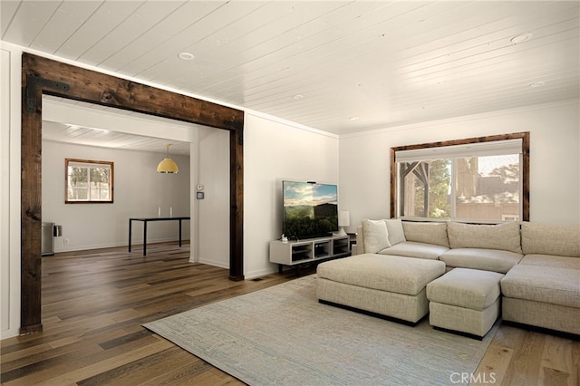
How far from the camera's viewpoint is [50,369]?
7.34ft

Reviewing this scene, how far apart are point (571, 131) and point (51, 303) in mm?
6472

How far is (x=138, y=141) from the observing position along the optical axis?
23.1 feet

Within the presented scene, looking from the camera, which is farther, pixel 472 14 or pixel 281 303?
pixel 281 303

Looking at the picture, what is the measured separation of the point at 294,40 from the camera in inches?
105

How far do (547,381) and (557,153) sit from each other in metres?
3.40

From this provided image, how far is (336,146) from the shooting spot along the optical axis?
6551 millimetres

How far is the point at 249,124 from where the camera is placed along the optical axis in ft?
16.1

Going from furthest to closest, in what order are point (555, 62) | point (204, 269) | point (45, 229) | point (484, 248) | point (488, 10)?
point (45, 229)
point (204, 269)
point (484, 248)
point (555, 62)
point (488, 10)

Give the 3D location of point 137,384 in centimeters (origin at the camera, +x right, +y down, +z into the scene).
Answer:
(-92, 116, 205)

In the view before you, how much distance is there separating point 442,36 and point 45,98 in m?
4.59

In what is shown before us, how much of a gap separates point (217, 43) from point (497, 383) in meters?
3.09

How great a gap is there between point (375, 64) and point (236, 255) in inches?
117

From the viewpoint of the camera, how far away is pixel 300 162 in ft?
18.9

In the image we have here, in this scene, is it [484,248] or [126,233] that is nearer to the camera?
[484,248]

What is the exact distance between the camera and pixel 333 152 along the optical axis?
21.2ft

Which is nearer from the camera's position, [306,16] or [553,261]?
[306,16]

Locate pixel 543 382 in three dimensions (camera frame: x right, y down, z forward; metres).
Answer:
(1.54, 1.15, 2.06)

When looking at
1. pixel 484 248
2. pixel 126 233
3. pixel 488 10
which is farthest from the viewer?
pixel 126 233

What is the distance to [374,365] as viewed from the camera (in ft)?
7.48

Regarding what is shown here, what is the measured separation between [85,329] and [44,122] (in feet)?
12.4

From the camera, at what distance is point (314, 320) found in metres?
3.13

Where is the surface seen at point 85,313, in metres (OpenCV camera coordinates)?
(-2.00, 1.19, 3.32)
